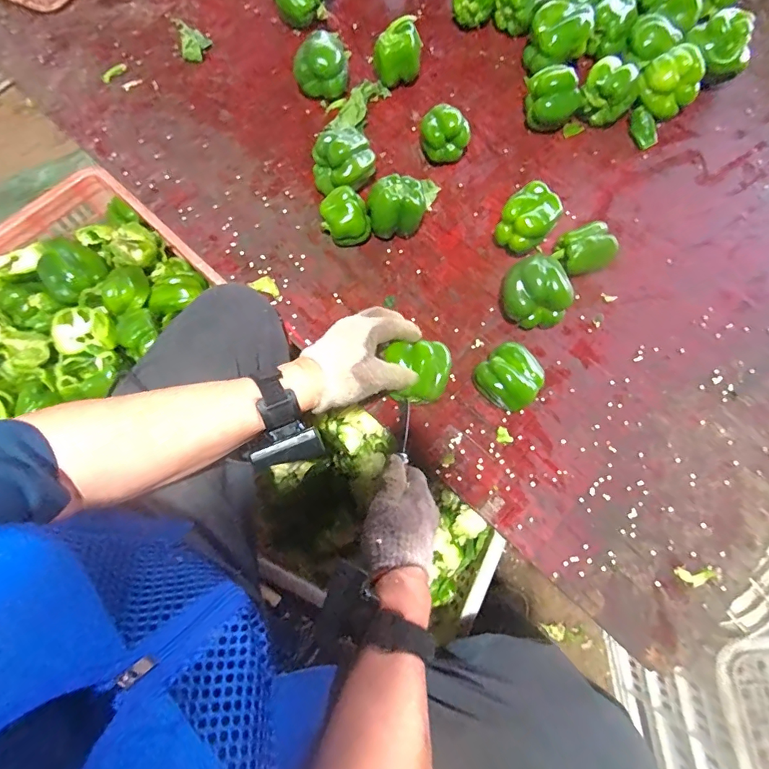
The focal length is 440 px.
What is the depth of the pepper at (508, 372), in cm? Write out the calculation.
Opposite edges: (488, 355), (533, 402)
Real span ≈ 7.6 cm
Span in the image = √((533 - 488)² + (402 - 355)²) = 65 px
Distance from the camera = focal length × real span / span in the image = 440 × 7.6 / 65 = 51.4 cm
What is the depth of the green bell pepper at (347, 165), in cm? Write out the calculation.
Opposite edges: (325, 129), (325, 195)
Real span ≈ 8.9 cm
Span in the image = 195 - 129 = 66 px
Distance from the camera = focal length × real span / span in the image = 440 × 8.9 / 66 = 59.3 cm
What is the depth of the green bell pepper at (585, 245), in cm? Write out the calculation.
Opposite edges: (556, 260), (614, 235)
Real span ≈ 8.0 cm
Span in the image = √((614 - 556)² + (260 - 235)²) = 63 px
Distance from the camera = focal length × real span / span in the image = 440 × 8.0 / 63 = 55.9 cm
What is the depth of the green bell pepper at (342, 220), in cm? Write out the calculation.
Opposite edges: (345, 185), (345, 247)
Real span ≈ 8.1 cm
Span in the image = 247 - 185 = 62 px
Distance from the camera = focal length × real span / span in the image = 440 × 8.1 / 62 = 57.5 cm
